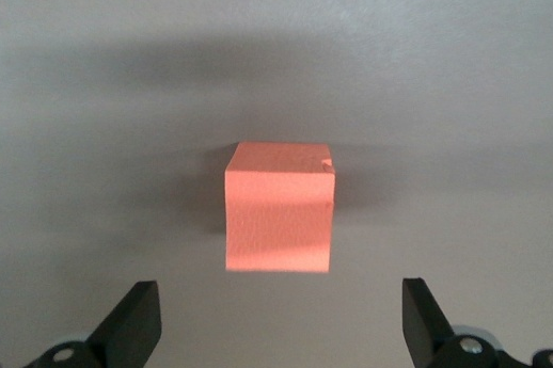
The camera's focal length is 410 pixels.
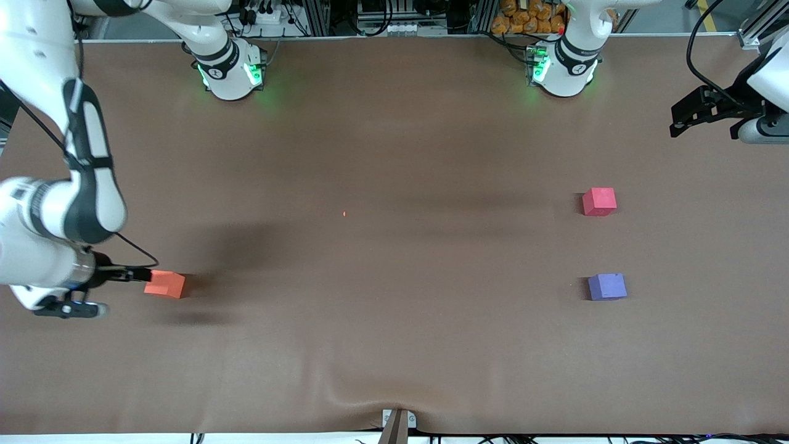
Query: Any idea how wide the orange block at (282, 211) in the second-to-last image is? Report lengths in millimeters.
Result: 59 mm
